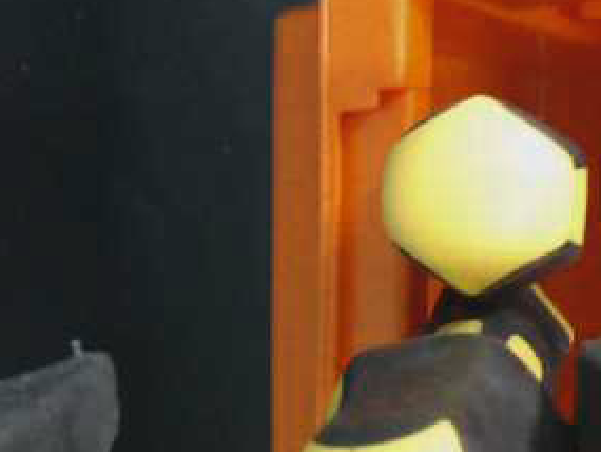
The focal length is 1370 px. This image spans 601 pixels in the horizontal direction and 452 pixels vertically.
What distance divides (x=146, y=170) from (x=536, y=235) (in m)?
0.25

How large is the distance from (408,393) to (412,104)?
7.0cm

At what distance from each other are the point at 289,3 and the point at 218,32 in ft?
0.16

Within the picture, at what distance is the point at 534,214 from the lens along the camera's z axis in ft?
0.56

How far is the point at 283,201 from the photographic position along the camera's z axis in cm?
23.4

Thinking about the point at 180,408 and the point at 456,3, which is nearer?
the point at 456,3

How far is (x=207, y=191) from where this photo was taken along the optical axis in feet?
1.46

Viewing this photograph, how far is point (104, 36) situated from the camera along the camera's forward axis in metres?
0.39

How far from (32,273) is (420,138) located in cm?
21.3

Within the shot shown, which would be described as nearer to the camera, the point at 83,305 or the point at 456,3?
the point at 456,3

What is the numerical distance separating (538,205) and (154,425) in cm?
27.0

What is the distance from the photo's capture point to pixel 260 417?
48.1 cm

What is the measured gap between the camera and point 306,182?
0.22 meters

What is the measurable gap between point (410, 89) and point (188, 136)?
23.4 centimetres

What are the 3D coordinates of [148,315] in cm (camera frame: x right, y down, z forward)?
(-4.6, 2.7, 41.6)

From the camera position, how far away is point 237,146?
45.9 centimetres

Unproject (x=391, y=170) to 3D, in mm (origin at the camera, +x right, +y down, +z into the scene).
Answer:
(12, -7, 176)

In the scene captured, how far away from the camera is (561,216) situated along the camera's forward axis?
0.17m

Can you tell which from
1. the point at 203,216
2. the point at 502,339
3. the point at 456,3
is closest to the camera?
the point at 502,339

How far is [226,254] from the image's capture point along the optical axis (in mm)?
456

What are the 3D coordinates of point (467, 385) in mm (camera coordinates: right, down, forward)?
(18, 17, 146)

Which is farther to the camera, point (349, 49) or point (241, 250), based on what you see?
point (241, 250)

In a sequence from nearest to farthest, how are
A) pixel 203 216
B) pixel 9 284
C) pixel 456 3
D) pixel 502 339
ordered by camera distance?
pixel 502 339, pixel 456 3, pixel 9 284, pixel 203 216
